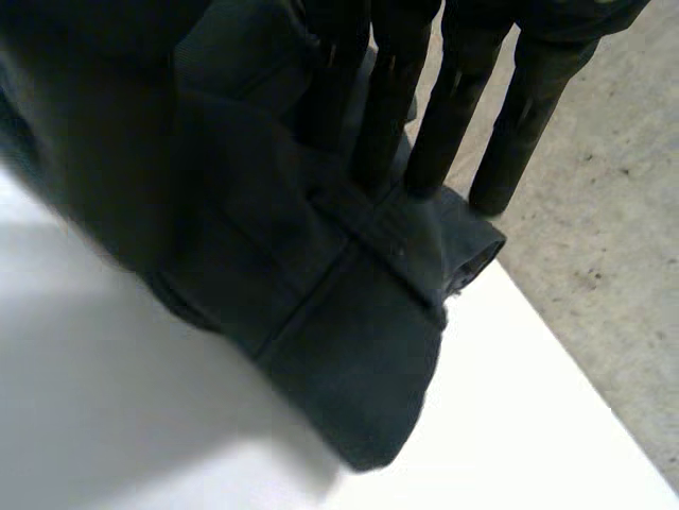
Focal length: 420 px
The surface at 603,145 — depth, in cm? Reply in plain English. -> From the viewpoint of this photo, the surface at 603,145 is 46.5cm away.
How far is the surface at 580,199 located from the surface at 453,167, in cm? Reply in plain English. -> From the surface at 580,199 to the surface at 453,167 it is 16.0cm.
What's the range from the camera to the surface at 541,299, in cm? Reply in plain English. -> The surface at 541,299 appears at a camera distance of 49.6cm.
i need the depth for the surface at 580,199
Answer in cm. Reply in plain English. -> From the viewpoint of this photo, the surface at 580,199 is 47.7cm away.
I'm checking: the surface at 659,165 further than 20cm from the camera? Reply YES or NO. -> YES
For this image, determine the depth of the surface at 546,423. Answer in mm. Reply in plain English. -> The surface at 546,423 is at a depth of 289mm.
